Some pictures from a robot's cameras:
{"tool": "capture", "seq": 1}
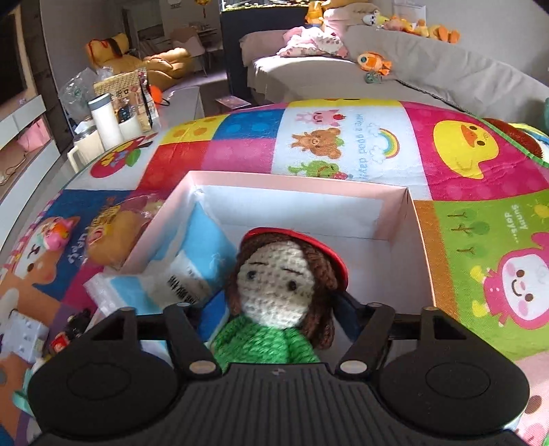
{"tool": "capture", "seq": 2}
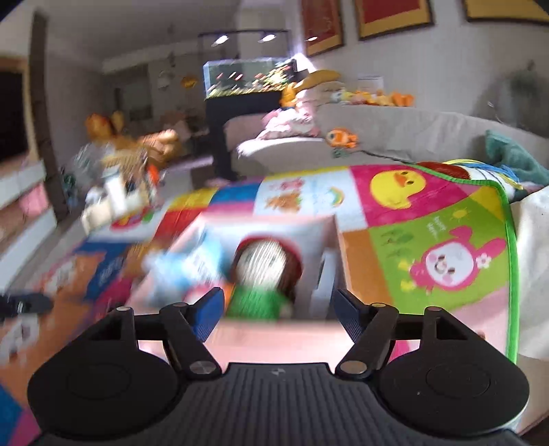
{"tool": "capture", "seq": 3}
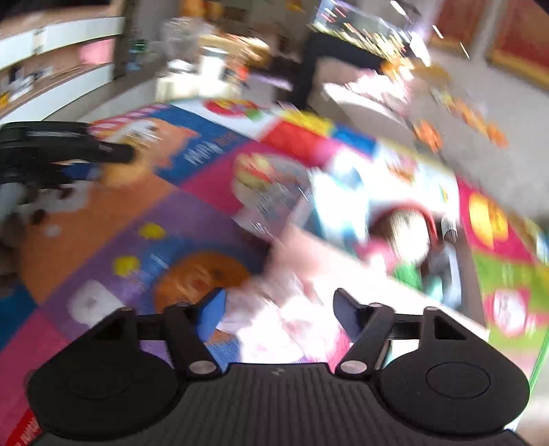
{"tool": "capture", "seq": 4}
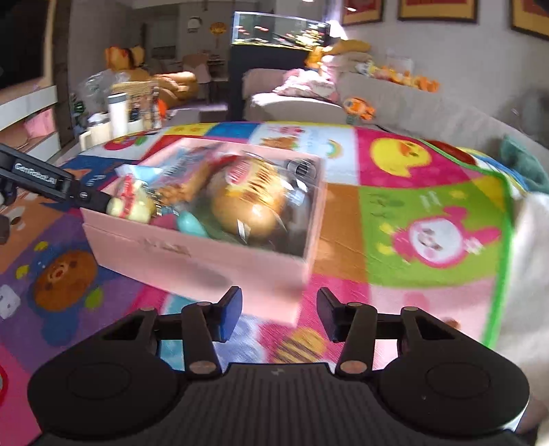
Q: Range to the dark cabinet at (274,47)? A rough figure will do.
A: 188 cm
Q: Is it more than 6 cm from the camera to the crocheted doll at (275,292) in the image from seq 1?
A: Yes
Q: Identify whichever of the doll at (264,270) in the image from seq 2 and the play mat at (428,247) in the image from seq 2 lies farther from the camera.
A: The play mat
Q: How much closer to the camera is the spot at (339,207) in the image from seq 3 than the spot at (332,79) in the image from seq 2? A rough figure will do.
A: 149 cm
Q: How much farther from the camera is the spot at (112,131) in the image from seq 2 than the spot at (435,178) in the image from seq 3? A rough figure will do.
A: 161 cm
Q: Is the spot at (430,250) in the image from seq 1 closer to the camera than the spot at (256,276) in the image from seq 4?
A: No
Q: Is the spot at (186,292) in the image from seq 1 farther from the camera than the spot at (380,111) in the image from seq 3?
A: No
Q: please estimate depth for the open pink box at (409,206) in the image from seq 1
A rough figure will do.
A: 18 cm
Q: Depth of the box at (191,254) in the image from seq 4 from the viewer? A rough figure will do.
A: 17 cm
